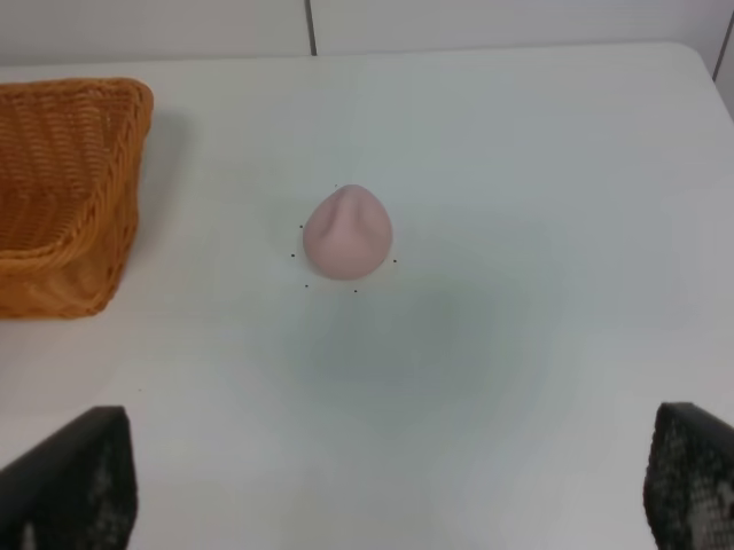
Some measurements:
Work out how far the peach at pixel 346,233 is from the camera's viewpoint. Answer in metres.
0.482 metres.

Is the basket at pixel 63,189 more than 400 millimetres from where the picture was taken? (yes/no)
Yes.

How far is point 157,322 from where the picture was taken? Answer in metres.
0.471 metres.

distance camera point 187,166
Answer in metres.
0.573 metres.

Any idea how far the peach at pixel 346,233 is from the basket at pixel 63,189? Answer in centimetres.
24.2 centimetres.

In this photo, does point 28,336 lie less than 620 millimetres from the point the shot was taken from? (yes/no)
Yes.

